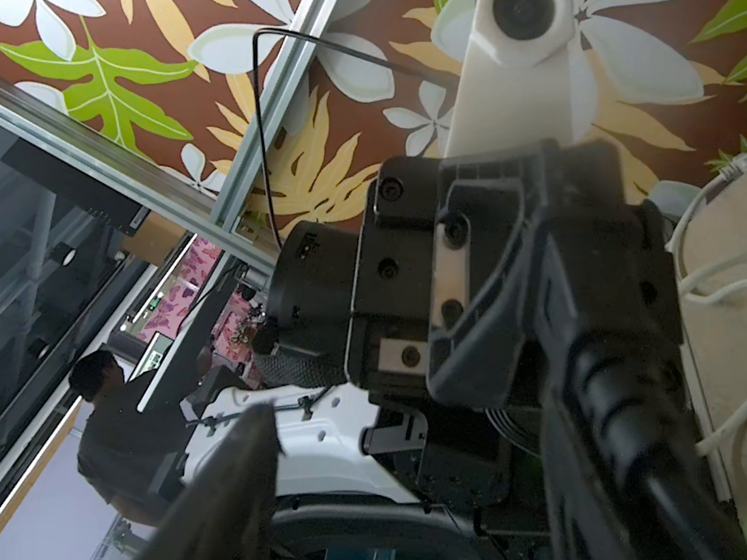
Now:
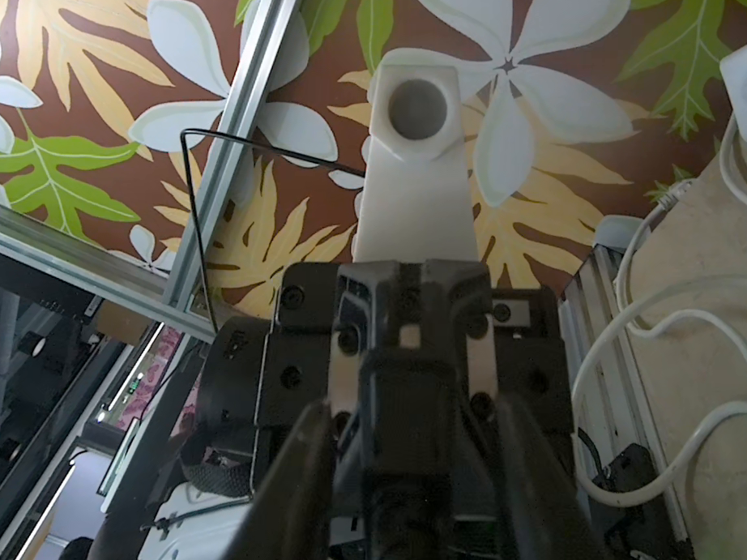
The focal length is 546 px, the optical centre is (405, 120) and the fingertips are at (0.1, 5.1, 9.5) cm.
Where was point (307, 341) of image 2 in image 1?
[404, 235]
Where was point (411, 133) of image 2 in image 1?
[516, 32]
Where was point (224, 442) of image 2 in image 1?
[292, 339]
